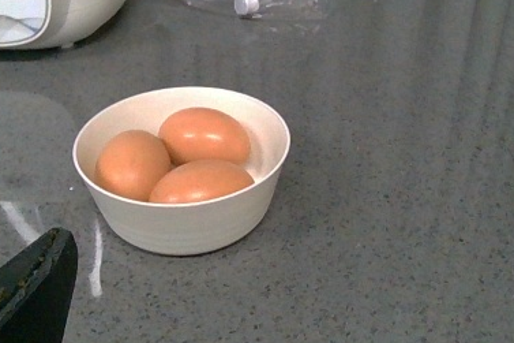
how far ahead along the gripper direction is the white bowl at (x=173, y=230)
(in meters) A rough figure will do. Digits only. 0.12
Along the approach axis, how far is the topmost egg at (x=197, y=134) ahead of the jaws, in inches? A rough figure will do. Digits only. 8
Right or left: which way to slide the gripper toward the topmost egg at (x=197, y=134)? left
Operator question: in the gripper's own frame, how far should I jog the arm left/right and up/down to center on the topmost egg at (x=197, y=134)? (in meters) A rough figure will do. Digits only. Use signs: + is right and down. [-0.04, 0.10]
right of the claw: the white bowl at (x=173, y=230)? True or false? false
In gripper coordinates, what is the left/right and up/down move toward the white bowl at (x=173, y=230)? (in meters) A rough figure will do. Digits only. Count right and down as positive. [-0.04, 0.11]
